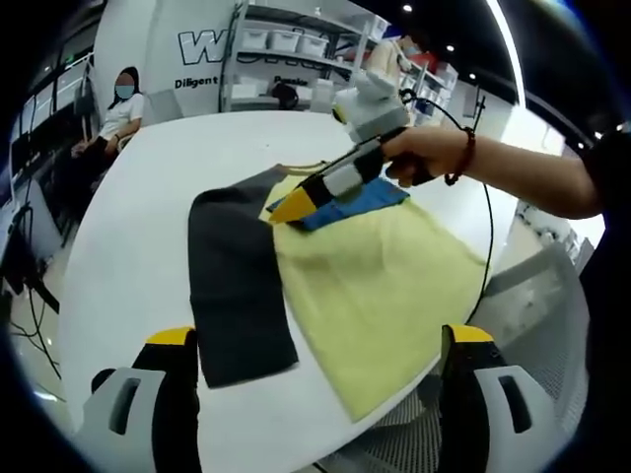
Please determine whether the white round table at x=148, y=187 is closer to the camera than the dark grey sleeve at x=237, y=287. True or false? False
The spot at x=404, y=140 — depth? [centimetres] 18.4
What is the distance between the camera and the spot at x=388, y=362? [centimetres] 17.4
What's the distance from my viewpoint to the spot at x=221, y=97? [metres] 1.895
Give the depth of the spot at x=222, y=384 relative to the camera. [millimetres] 130
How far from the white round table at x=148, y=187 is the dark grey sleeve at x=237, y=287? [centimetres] 31.1
